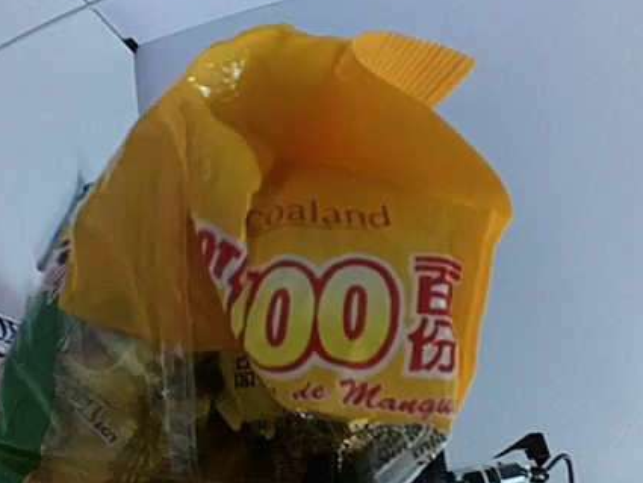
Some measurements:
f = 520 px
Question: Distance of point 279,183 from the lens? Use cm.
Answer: 10.4

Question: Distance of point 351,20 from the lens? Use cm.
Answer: 80.1

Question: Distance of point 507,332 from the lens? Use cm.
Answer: 70.6

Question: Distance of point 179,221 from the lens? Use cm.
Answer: 10.0

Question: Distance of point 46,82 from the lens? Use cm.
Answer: 51.7

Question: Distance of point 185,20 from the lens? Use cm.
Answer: 80.7

